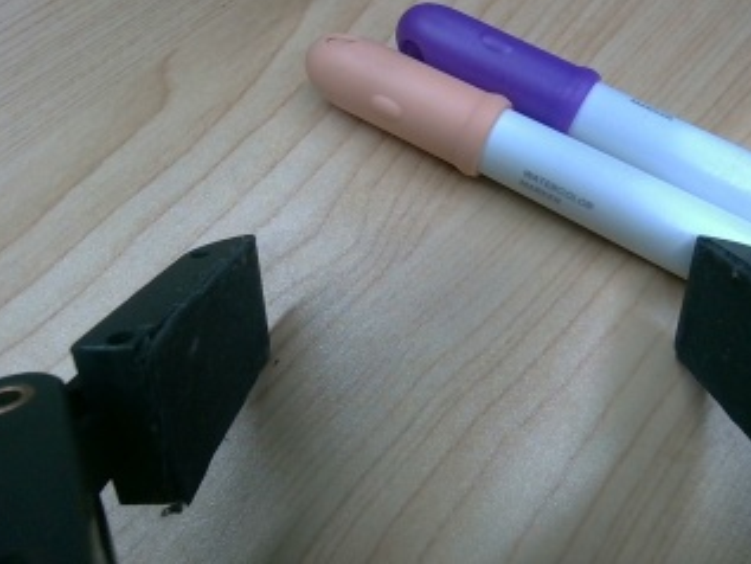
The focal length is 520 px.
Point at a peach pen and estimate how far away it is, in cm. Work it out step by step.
Position in the image: (408, 95)
Edge pixels: (591, 229), (622, 165)
Size in the image = √((622 − 591)² + (229 − 165)²) = 71 px
Real size ≈ 1.4 cm
Depth = focal length × real size / size in the image = 520 × 1.4 / 71 = 10.3 cm
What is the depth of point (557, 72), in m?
0.109
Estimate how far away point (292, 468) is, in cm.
9.1
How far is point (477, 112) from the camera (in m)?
0.104
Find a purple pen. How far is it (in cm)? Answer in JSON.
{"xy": [503, 60], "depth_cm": 11.1}
